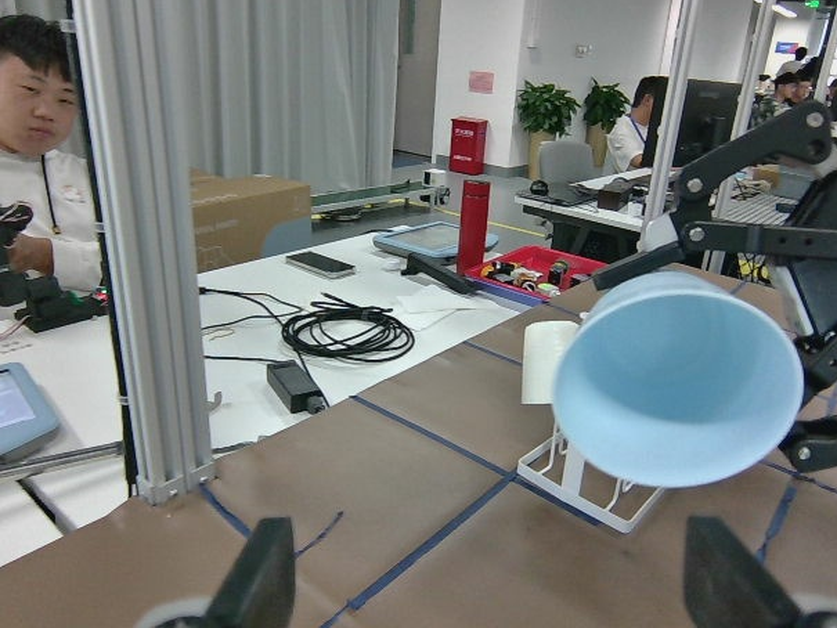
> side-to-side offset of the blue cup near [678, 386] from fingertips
right: 103 millimetres
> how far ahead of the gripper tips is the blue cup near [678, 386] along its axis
around 157 millimetres
